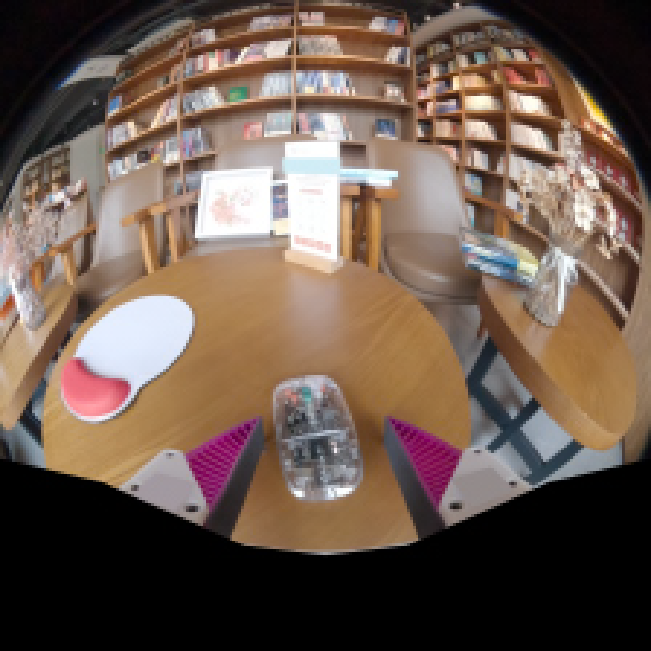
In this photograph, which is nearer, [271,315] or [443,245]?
[271,315]

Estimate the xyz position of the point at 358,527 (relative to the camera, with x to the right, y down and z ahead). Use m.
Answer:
(0.024, 0.147, 0.138)

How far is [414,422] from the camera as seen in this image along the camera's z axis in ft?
0.686

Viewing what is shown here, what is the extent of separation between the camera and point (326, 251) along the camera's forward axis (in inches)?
16.48

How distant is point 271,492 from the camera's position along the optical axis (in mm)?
159

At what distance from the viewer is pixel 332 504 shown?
15.4 cm

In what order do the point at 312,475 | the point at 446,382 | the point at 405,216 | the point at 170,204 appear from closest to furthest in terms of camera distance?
the point at 312,475
the point at 446,382
the point at 170,204
the point at 405,216

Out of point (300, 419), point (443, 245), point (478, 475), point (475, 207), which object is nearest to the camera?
point (478, 475)

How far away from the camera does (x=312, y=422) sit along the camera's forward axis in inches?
7.56

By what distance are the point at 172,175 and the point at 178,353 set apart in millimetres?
2238

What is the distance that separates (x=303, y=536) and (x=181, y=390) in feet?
0.606

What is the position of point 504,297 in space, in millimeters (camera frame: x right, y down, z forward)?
(331, -49, 385)

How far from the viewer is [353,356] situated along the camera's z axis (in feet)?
0.905

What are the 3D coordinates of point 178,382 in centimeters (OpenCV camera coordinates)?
(-15.9, 6.2, 23.8)

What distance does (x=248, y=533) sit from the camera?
0.129 metres

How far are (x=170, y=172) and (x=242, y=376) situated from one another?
232.6 centimetres

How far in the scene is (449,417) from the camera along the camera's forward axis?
0.693ft

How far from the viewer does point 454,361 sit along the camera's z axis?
26.7 cm

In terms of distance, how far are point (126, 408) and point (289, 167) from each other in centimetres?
42.1

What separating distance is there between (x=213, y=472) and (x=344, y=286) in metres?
0.337

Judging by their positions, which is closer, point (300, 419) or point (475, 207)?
point (300, 419)

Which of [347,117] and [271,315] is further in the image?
[347,117]

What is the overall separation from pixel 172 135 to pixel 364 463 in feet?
8.368
